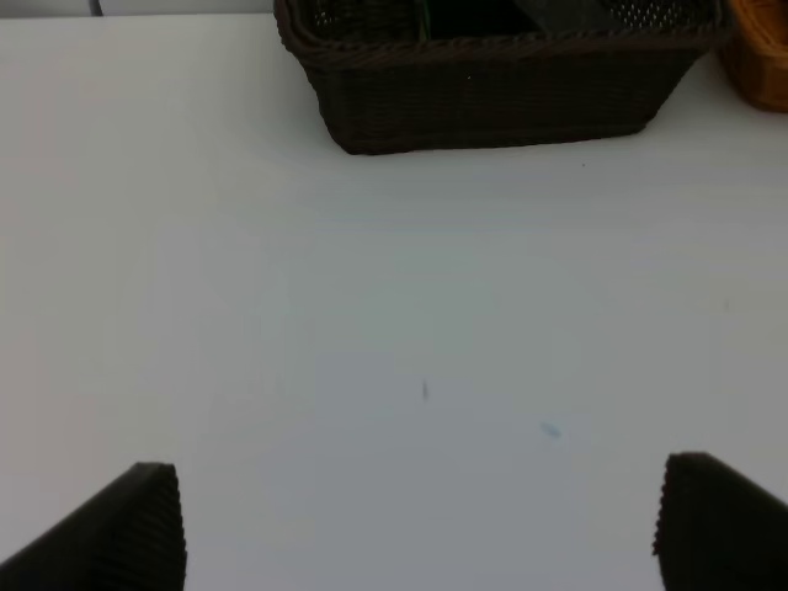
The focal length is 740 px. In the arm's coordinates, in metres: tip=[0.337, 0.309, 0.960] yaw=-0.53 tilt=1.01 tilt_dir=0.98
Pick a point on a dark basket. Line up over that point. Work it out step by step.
Dark basket: at (494, 74)
Going straight down, the gripper lands: below the image
Offset right in the image ≈ 0.078 m
Offset up in the image ≈ 0.341 m
Image right, in the arm's axes = (cos(yaw), sin(yaw)) = (cos(-0.53), sin(-0.53)) = (0.863, -0.506)
Image up, in the arm's axes = (-sin(yaw), cos(yaw)) = (0.506, 0.863)
Move = offset right * image right + offset up * image up = 0.078 * (0.863, -0.506) + 0.341 * (0.506, 0.863) = (0.240, 0.255) m
Target = tip + move = (0.337, 0.309) + (0.240, 0.255) = (0.577, 0.564) m
Distance to move = sqrt(0.240^2 + 0.255^2) = 0.350 m
Lined up before moving (within 0.02 m)? 0.350 >= 0.02, so no
